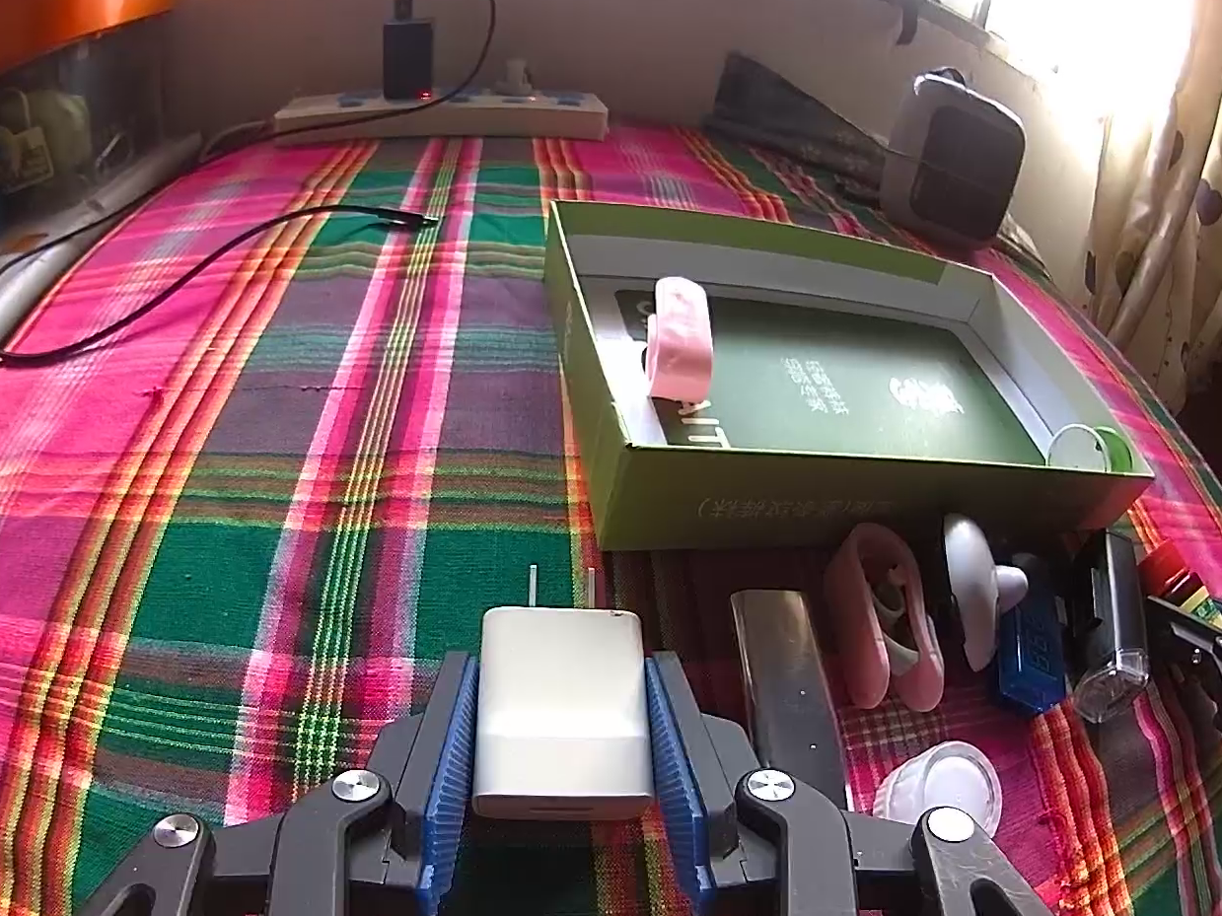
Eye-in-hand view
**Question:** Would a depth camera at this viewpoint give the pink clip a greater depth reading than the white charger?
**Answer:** Yes

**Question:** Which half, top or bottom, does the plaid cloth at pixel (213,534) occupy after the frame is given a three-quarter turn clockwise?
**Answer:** Bottom

